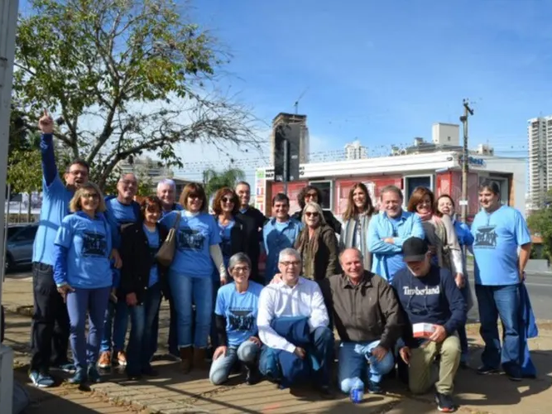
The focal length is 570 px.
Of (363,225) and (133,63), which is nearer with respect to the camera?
(363,225)

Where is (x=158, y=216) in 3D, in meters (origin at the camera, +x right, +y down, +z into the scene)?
(-1.05, 0.09, 5.19)

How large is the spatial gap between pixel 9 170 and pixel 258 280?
10.7 ft

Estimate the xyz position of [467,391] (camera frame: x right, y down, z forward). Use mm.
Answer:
(1498, 1443, 4464)

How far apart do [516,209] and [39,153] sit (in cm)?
521

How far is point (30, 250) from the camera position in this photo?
1662 centimetres

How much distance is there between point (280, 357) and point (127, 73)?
3924 mm

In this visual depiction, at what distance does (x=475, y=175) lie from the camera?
35.6m

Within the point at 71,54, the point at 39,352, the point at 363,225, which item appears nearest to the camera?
the point at 39,352

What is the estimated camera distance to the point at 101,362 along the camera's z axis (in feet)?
16.5

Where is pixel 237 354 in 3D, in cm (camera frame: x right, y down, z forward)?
(-32, 122, 475)

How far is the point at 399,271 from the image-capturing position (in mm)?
4681

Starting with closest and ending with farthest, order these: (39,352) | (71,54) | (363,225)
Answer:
(39,352) → (363,225) → (71,54)

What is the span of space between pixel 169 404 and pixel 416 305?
200 cm

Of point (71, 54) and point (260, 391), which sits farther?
point (71, 54)

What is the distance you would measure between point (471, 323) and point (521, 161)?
3451 cm

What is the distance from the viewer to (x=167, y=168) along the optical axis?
7.77 metres

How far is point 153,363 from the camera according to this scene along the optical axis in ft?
17.7

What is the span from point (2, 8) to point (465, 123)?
3134cm

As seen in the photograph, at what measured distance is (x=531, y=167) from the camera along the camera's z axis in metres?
42.5

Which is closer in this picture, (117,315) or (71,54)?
(117,315)

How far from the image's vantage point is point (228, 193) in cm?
564

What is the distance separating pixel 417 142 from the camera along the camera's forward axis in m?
42.7
